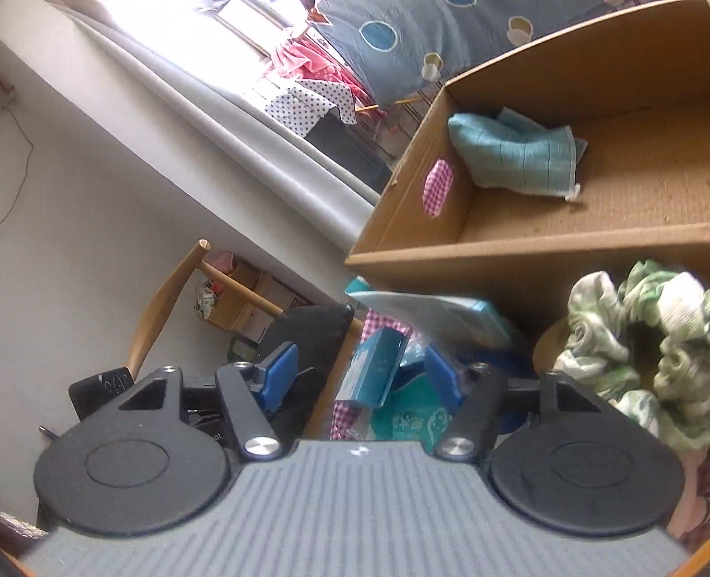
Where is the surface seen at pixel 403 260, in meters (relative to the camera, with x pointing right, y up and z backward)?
(0.033, 0.012, -0.250)

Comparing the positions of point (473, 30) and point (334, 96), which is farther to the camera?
point (334, 96)

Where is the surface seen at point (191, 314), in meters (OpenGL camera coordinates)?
(-0.883, -0.199, -1.588)

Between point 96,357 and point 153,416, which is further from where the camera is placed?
point 96,357

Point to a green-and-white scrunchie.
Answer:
(639, 350)

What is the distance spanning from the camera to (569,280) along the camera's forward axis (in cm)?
16.7

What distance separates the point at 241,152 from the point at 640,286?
132.3 cm

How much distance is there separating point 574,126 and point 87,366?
6.576 feet

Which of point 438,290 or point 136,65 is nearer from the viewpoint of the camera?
point 438,290

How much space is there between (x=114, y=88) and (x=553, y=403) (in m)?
1.578

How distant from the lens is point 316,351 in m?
0.662

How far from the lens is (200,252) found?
2.582 ft

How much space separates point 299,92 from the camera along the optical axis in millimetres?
1502

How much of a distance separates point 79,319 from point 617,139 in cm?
199.8

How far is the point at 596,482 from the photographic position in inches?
1.76

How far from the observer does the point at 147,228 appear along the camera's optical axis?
4.807 ft

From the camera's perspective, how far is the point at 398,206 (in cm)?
33.9

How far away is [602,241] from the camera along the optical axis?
13.2 centimetres
